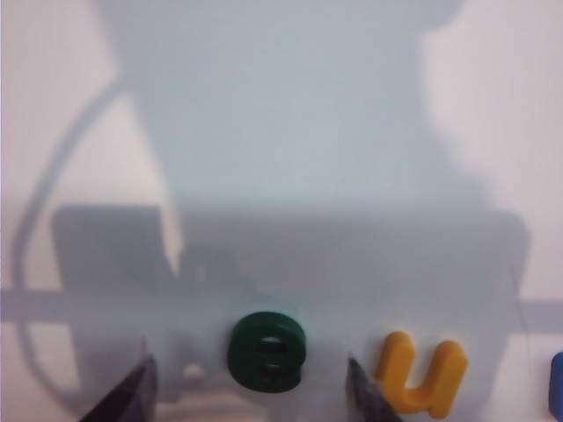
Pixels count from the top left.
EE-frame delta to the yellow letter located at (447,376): 5.4 cm to the right, 1.9 cm down and 1.2 cm forward
